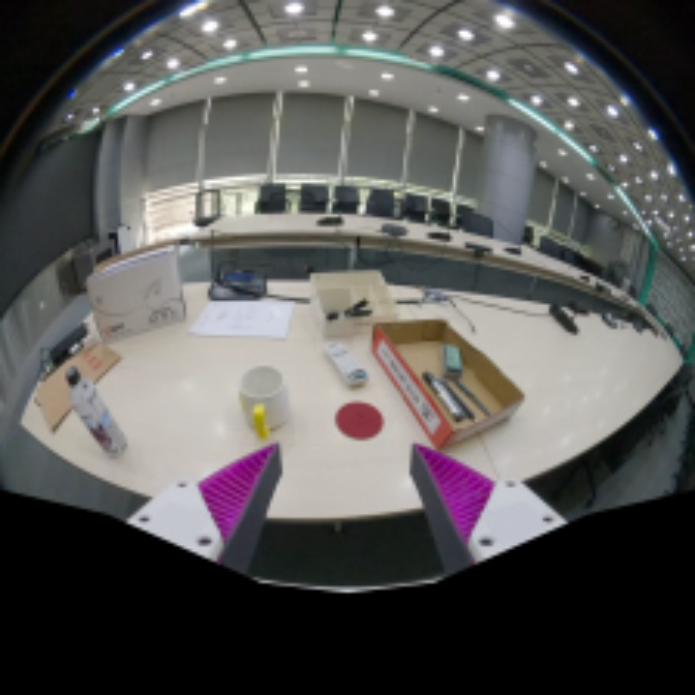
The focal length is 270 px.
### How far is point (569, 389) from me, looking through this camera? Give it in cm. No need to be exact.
62 cm.

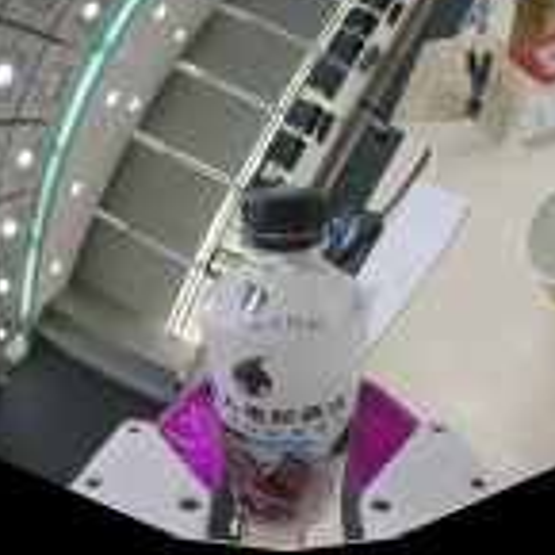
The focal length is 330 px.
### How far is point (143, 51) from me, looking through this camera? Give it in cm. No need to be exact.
329 cm.

